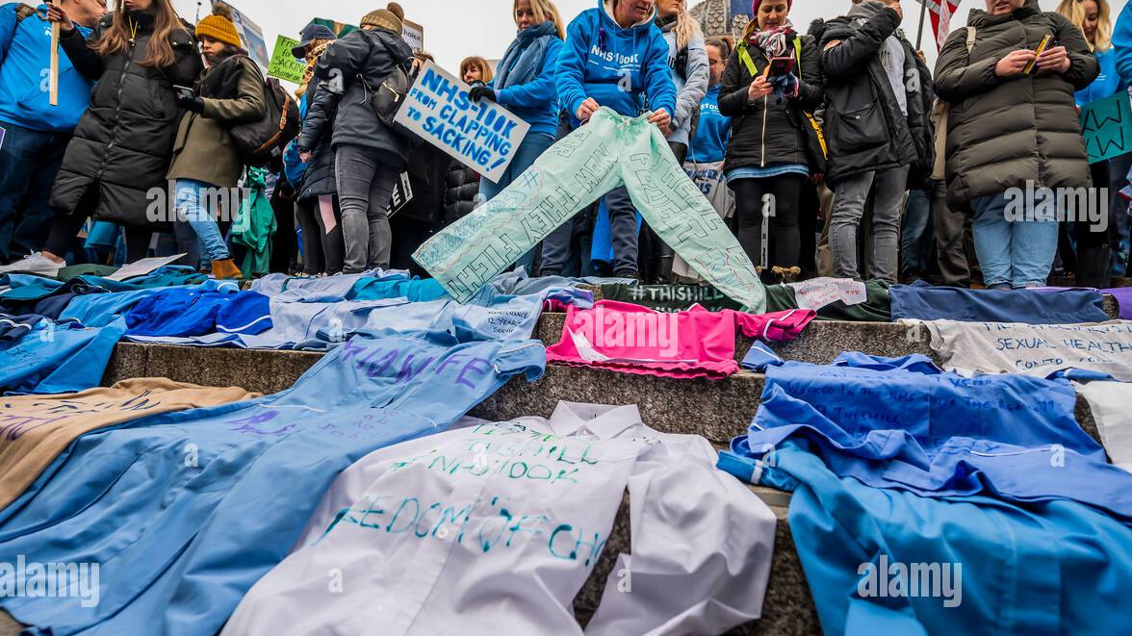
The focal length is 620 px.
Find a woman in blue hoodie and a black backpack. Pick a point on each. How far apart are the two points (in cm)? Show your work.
Woman in blue hoodie: pixel (617, 84), depth ~ 304.5 cm
Black backpack: pixel (268, 126), depth ~ 359.8 cm
Difference in the image plane ~ 202.1 cm
Depth difference = 359.8 - 304.5 = 55.3 cm
Total distance = sqrt(difference in the image plane**2 + depth difference**2) = sqrt(202.1**2 + 55.3**2) = 209.5 cm
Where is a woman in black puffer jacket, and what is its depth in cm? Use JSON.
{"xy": [770, 122], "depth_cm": 294.5}
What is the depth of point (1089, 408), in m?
1.646
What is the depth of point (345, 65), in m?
3.187
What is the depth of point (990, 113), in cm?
276.6
